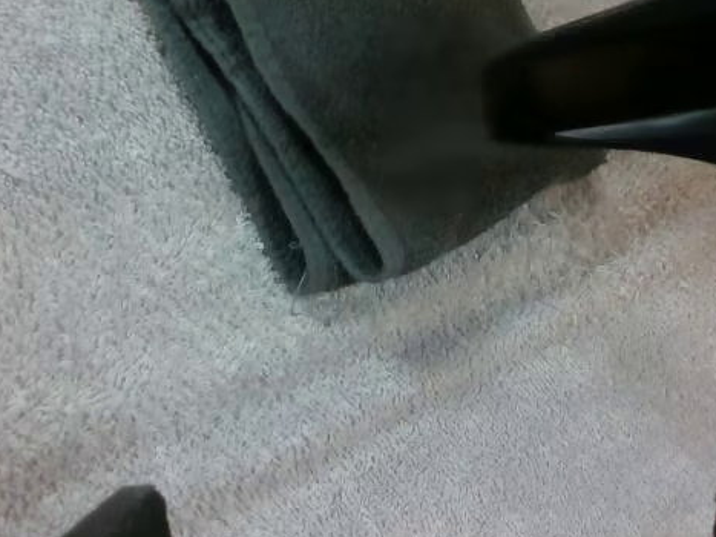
- please estimate depth for the folded towel @ (354, 89)
[1] 700 millimeters
[2] 159 millimeters
[3] 334 millimeters
[4] 76 millimeters
- 3
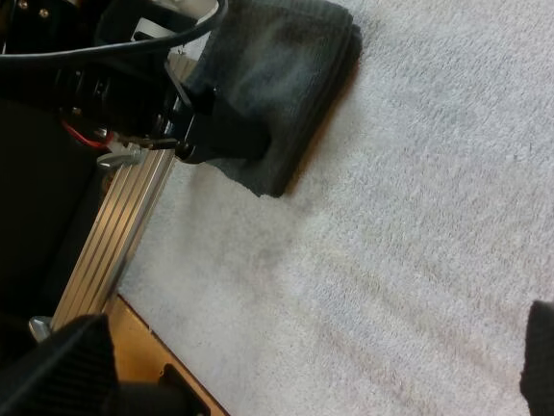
- please estimate depth for the towel @ (283, 64)
[1] 964 millimeters
[2] 451 millimeters
- 2
